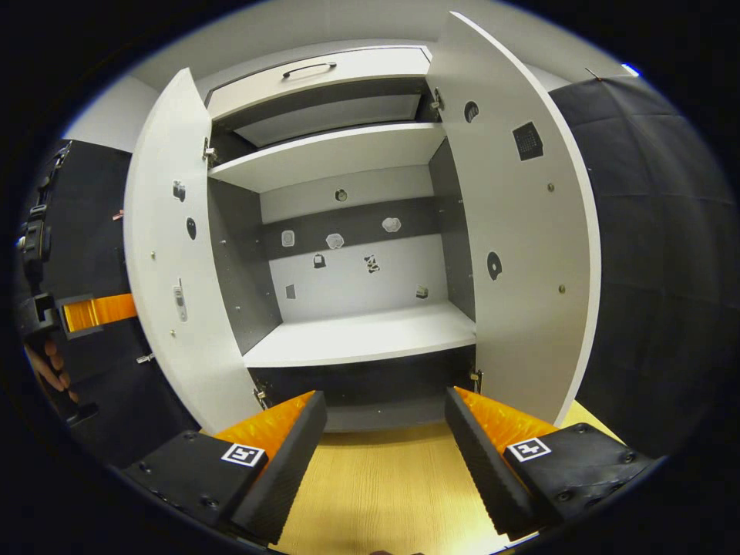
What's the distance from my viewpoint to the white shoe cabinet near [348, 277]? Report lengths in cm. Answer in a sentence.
The z-distance from the camera to the white shoe cabinet near [348, 277] is 67.7 cm.

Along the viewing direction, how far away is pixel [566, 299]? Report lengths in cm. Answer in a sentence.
The camera sees pixel [566, 299] at a depth of 16.2 cm.

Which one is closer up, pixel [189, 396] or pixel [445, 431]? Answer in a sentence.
Between pixel [189, 396] and pixel [445, 431], the one closer to the camera is pixel [189, 396].

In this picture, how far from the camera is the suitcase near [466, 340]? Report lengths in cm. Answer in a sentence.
This photo doesn't show any suitcase.

